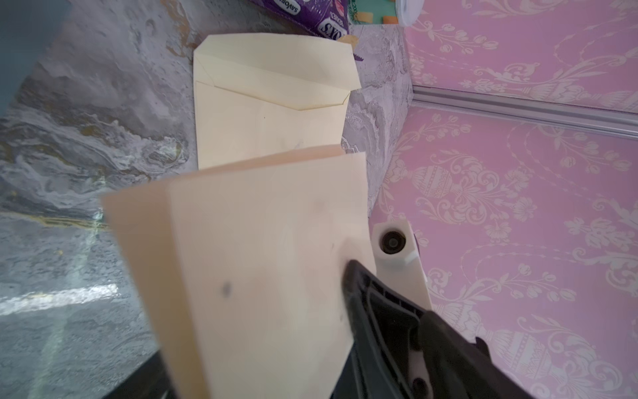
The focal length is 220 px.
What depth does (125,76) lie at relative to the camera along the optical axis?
122 millimetres

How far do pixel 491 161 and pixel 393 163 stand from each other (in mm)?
229

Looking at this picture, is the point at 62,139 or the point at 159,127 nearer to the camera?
the point at 62,139

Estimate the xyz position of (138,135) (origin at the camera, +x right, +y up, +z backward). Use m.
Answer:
(-0.108, 0.034, -0.135)

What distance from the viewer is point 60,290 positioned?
12.7 centimetres

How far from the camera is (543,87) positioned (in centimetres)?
45.3

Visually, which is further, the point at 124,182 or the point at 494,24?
the point at 494,24

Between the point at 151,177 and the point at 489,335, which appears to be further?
the point at 489,335

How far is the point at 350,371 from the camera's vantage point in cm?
9.5

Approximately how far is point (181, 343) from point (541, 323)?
2.281 ft

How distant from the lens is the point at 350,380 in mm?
95

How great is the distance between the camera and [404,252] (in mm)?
182

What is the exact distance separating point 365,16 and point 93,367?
1.223ft

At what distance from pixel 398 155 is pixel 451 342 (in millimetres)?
628

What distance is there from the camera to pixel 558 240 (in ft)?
1.555

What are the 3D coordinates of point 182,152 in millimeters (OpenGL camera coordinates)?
(-95, 29, -159)

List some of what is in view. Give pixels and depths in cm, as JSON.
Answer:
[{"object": "envelope", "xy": [268, 117], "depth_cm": 21.1}]

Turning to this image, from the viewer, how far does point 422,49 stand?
48.1 centimetres
